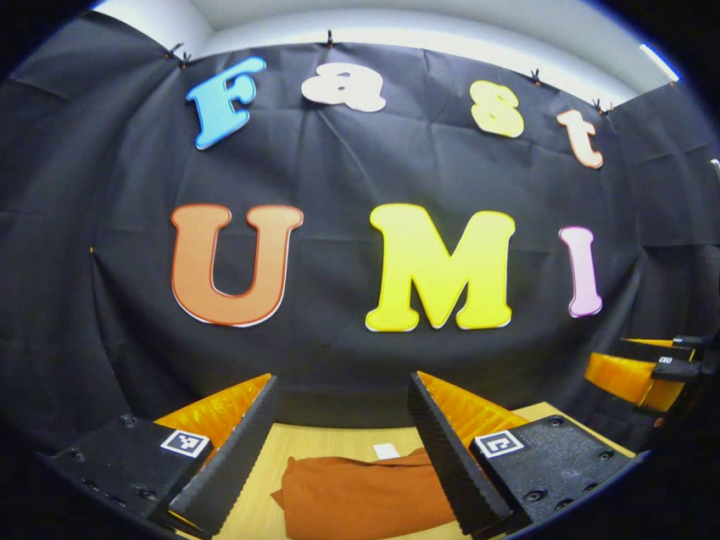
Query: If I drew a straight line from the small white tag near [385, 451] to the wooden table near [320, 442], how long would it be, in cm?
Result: ~16.2cm
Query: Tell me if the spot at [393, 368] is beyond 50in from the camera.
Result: no
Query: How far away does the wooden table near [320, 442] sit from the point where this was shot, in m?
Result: I'd estimate 0.541m.
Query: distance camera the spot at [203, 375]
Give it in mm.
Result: Depth: 545mm.
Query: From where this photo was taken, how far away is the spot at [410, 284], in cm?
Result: I'd say 55.9cm.
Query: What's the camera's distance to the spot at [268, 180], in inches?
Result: Around 21.8in.
